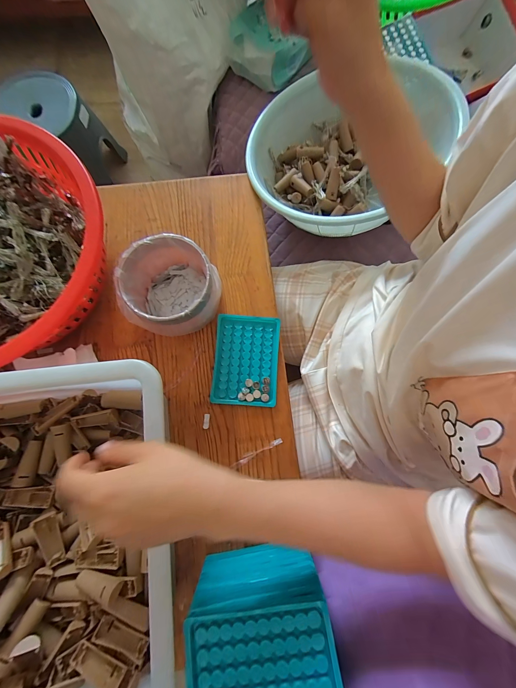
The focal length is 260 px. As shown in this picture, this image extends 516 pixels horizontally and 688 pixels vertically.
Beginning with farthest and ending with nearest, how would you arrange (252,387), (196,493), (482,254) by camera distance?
1. (252,387)
2. (482,254)
3. (196,493)

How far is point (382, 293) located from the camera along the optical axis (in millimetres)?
370

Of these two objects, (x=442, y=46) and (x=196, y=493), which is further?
(x=442, y=46)

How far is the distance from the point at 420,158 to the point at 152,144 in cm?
72.4

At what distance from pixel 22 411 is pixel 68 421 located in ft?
0.180

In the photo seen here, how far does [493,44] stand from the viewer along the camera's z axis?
0.531 m

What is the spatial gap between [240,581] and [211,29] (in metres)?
0.951

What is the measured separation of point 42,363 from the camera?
1.174 feet

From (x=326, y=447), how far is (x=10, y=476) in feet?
1.313

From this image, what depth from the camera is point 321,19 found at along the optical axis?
196 mm

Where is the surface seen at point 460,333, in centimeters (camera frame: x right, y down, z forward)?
(17.4, -0.9, 22.1)

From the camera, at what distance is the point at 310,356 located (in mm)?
428

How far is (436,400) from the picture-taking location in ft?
0.789

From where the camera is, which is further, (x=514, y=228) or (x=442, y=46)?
(x=442, y=46)

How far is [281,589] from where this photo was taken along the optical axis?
252mm

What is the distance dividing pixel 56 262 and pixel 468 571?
537mm

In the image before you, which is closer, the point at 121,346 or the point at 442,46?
the point at 121,346

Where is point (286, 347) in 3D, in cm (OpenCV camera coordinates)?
(5.0, 0.5, 45.6)

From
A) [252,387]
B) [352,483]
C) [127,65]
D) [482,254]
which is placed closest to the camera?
[482,254]

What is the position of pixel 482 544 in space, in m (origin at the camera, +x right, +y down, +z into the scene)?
(0.155, 0.139, 0.178)

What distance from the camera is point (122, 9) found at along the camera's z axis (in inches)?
17.08

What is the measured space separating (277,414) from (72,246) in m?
0.370

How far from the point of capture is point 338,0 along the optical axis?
0.624 feet
